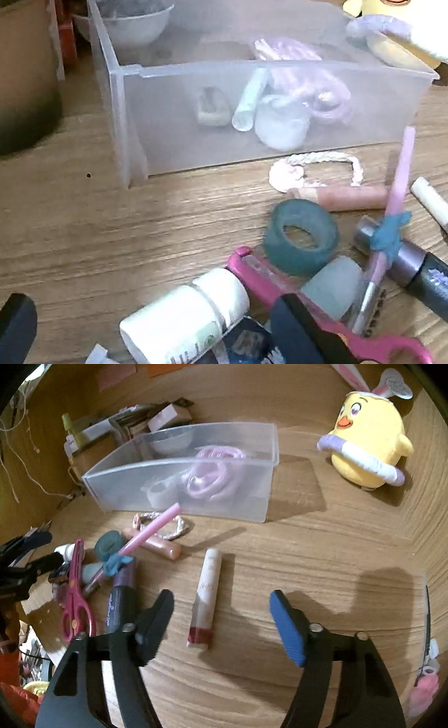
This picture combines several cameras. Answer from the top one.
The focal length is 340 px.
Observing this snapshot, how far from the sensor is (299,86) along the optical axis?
0.197m

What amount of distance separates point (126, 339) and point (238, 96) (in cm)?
13.4

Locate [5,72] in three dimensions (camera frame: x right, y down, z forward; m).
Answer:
(-0.126, -0.069, 0.167)

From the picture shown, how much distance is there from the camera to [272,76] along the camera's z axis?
0.600ft

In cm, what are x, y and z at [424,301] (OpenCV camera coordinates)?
(11.7, 6.2, 16.2)

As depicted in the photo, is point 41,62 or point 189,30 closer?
point 41,62

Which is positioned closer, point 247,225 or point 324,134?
point 247,225

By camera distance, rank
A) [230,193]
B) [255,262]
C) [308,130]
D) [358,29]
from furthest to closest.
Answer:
[358,29], [308,130], [230,193], [255,262]

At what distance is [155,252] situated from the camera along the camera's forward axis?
0.171 m

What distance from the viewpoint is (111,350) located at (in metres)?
0.130

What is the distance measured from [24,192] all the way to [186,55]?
20.8 cm

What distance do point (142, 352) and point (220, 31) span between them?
0.295 m

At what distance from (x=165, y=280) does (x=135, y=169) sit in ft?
0.228

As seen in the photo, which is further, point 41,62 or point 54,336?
point 41,62

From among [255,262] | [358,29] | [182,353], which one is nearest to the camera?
[182,353]

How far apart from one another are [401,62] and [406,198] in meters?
0.127

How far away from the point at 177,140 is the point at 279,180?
68 millimetres

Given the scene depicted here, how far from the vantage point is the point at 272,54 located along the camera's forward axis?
29.3 centimetres

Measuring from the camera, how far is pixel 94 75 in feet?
0.974

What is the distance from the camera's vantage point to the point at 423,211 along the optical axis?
0.229m

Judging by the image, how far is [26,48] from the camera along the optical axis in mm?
172

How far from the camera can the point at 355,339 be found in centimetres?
13.2

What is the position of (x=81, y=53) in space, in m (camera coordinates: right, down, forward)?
(-0.138, -0.134, 0.309)
